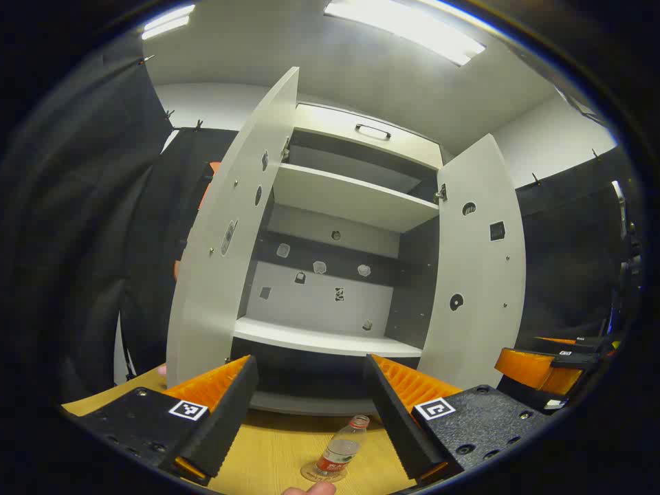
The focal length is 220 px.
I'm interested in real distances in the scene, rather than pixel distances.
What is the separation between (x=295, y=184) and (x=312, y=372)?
0.68m

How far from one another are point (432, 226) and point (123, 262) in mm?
1112

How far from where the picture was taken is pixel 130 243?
23.76 inches

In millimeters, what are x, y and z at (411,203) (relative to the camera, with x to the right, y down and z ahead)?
(229, -140, 575)

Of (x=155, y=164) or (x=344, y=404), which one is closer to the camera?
(x=344, y=404)

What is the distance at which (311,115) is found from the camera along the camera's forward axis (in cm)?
54.6

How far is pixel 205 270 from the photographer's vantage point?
207 millimetres

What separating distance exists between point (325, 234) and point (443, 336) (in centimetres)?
52.4

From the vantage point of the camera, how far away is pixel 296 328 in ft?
2.04

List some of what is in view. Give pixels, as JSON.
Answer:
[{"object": "wooden bench", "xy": [278, 454]}]

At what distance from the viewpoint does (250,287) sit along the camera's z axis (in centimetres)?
65.0

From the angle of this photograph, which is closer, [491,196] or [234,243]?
[234,243]

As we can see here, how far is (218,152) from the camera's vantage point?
2.879 feet

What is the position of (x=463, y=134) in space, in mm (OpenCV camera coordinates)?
(1041, -969, 1232)

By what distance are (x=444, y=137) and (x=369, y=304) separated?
154.7cm

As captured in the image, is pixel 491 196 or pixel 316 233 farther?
pixel 316 233

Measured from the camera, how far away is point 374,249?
783 mm

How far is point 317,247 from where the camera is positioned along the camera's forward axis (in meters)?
0.74
